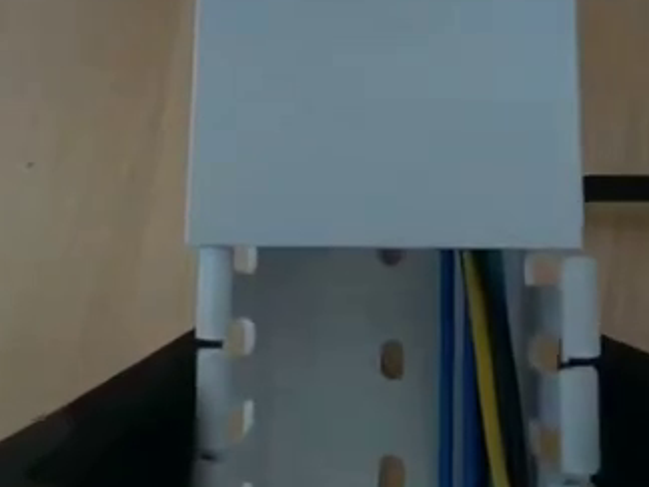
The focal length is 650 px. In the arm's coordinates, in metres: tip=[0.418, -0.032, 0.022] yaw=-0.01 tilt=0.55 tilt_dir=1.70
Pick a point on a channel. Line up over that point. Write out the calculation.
Channel: pixel (383, 395)
Spot straight below the gripper: (398, 354)
Gap right in the image ≈ -0.003 m
Gap up in the image ≈ -0.007 m
Image right, in the arm's axes = (cos(yaw), sin(yaw)) = (cos(-0.01), sin(-0.01)) = (1.000, -0.010)
Image up, in the arm's axes = (-sin(yaw), cos(yaw)) = (0.010, 1.000)
Move = gap right * image right + gap up * image up = -0.003 * (1.000, -0.010) + (-0.007) * (0.010, 1.000) = (-0.003, -0.007) m
Target = tip + move = (0.418, -0.032) + (-0.003, -0.007) = (0.415, -0.039) m
Length of the move = sqrt((-0.003)^2 + (-0.007)^2) = 0.008 m
Already lined up (within 0.02 m)? 0.008 < 0.02, so yes
